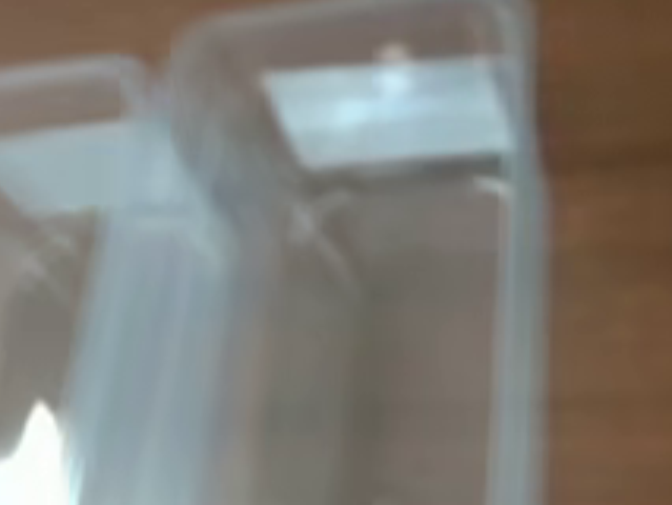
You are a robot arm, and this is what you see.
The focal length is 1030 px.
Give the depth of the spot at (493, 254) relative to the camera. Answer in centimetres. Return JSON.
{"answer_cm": 40.7}

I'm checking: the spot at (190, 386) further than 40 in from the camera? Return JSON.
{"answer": false}

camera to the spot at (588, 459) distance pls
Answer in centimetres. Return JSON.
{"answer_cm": 35.4}

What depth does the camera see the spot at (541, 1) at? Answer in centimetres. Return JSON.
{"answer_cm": 46.0}

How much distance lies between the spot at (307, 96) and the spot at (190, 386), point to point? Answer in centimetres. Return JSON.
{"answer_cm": 12.7}

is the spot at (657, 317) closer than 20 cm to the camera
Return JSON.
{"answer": false}

